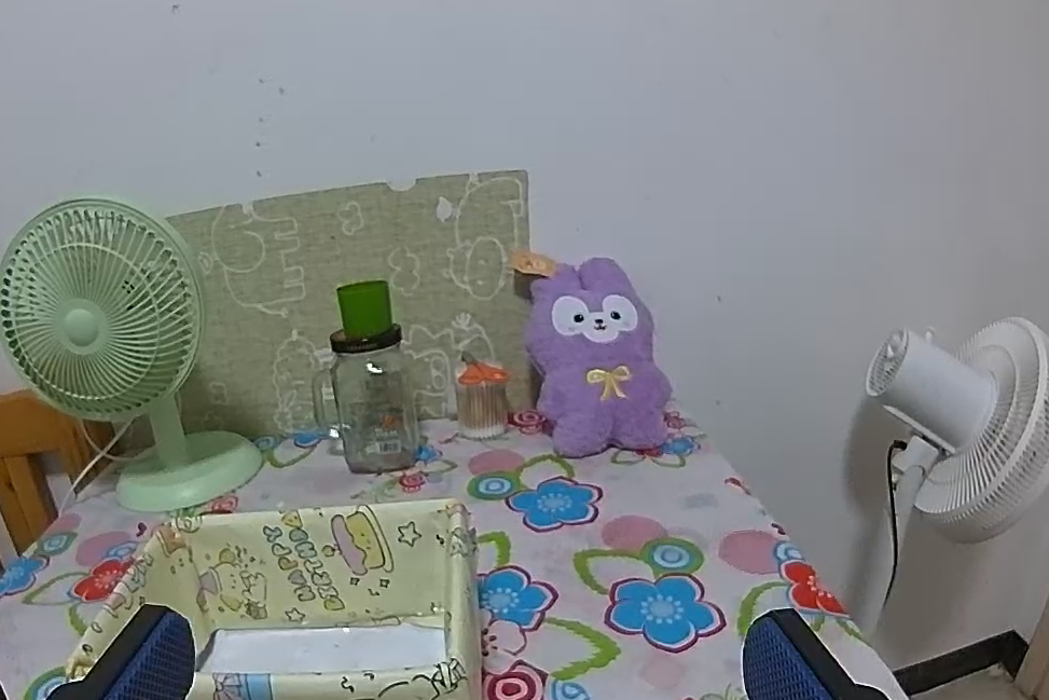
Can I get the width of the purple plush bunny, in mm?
118 mm

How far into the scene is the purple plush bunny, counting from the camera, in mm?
661 mm

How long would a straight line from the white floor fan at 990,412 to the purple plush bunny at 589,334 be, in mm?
495 mm

